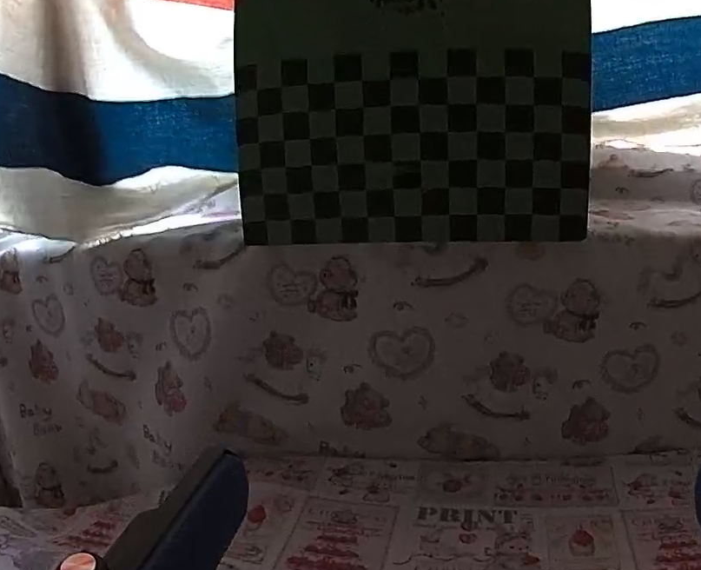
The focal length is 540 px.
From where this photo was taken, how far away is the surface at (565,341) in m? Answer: about 0.279 m
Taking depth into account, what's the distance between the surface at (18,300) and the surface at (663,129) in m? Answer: about 0.502 m
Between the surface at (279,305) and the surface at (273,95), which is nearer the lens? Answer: the surface at (273,95)
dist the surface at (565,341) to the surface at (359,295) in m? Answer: about 0.118 m
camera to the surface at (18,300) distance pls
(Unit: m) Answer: about 0.353 m
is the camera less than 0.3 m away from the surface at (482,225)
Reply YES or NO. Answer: YES
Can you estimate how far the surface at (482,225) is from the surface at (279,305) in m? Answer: about 0.124 m
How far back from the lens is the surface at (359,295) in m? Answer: about 0.295 m
